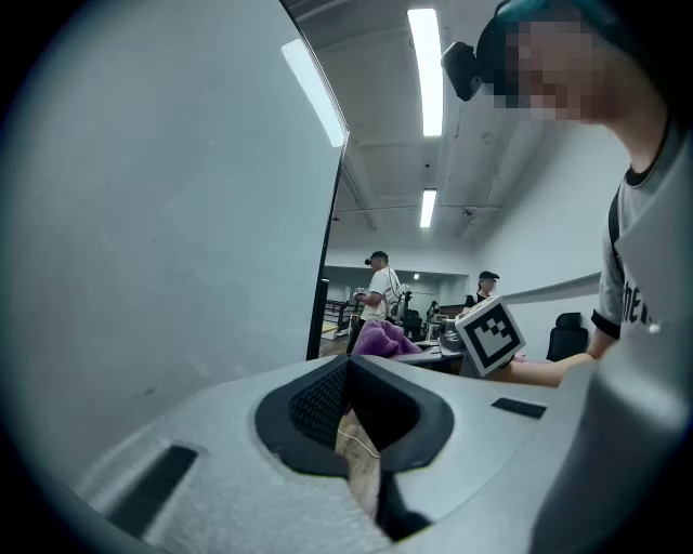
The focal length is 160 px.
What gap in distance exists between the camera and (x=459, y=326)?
149mm

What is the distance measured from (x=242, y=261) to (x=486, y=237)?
14.000 ft

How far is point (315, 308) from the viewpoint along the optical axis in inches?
14.58

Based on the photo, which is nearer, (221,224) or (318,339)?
(221,224)

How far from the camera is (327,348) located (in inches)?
142.76

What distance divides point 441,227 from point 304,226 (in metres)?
4.40

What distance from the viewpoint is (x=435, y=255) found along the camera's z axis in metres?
3.96

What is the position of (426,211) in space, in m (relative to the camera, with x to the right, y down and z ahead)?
(1.367, -1.107, 2.526)

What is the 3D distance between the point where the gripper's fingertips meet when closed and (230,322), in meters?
0.18

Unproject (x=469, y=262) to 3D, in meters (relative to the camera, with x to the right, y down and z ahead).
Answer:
(3.219, -0.357, 3.673)

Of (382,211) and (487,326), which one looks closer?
(487,326)

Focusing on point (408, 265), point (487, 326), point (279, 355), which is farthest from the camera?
point (408, 265)

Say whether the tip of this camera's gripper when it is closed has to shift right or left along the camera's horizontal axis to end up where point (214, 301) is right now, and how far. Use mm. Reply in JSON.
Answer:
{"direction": "left", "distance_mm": 166}

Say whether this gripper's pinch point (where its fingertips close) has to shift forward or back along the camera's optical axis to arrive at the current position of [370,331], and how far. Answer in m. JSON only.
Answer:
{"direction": "forward", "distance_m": 0.093}

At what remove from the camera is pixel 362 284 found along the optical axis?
4574 mm

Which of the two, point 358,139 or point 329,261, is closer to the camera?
point 358,139

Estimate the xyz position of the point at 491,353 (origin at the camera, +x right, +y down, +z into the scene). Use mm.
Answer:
(150, 80, 127)

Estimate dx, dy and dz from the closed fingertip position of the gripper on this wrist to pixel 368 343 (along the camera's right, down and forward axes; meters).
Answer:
(0.020, 0.031, 0.085)

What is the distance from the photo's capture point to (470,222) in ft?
9.44

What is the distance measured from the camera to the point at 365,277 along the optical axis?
457.9 cm

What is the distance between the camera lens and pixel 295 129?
0.806 feet

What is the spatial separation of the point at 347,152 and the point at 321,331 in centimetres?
272.0

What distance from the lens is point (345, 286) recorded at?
4.67 meters

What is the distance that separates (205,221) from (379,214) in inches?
162.31

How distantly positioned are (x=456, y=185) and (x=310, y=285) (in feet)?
10.44

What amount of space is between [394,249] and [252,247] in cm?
436.5

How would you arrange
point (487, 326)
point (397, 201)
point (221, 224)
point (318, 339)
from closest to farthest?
point (487, 326), point (221, 224), point (318, 339), point (397, 201)
